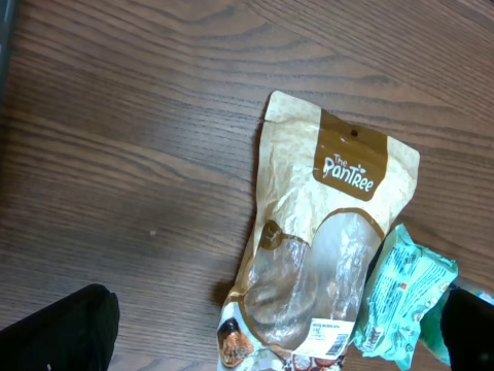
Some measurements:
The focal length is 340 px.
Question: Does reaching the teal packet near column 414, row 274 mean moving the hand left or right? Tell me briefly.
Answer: Right, that's it.

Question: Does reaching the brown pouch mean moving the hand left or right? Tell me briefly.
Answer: Right, that's it.

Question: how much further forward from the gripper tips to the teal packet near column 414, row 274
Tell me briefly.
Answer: About 6.3 inches, forward only.

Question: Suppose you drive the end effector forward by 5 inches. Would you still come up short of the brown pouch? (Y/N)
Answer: Y

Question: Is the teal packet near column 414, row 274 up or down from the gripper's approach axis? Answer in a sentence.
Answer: The gripper should go down.

